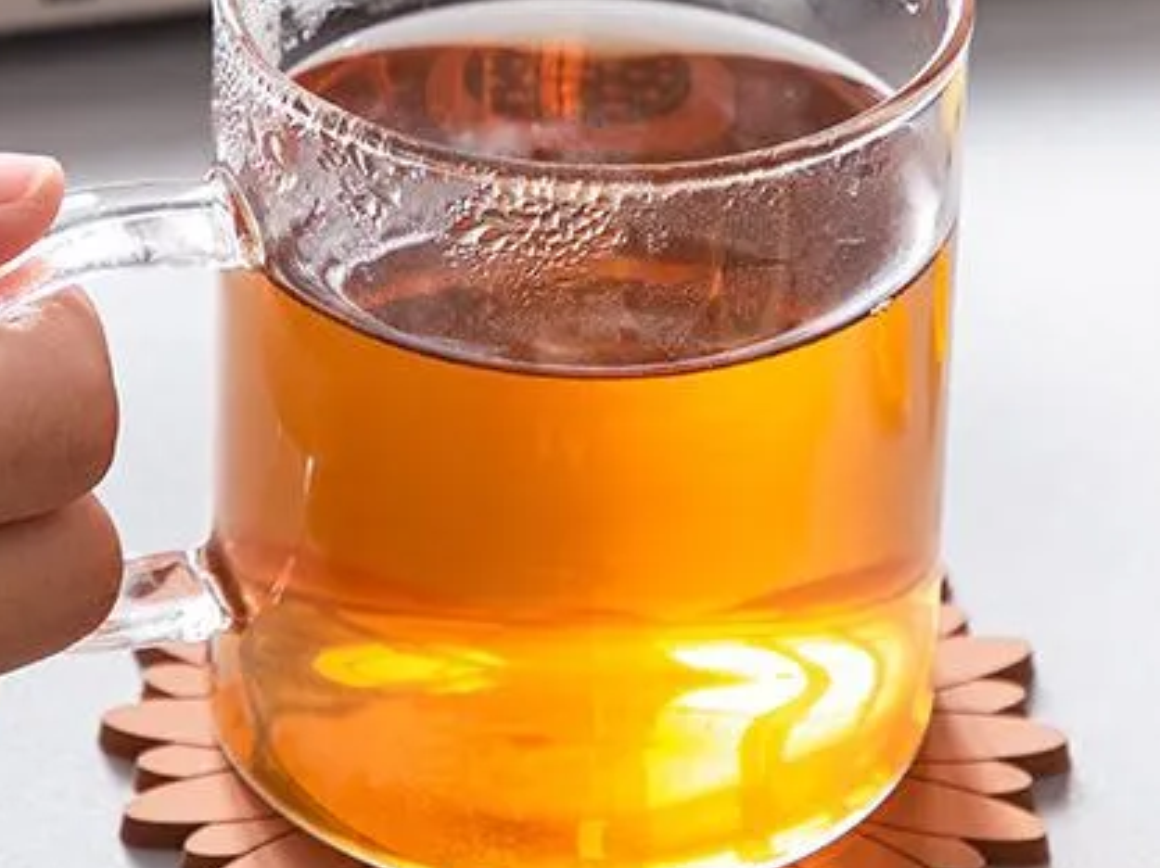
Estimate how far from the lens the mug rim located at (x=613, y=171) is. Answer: 0.526 metres.
